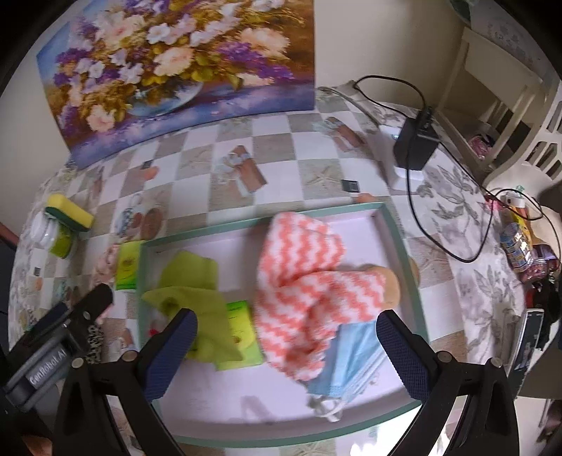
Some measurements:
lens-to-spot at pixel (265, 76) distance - 28 cm
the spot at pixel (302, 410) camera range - 17 cm
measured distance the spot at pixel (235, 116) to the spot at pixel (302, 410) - 46 cm
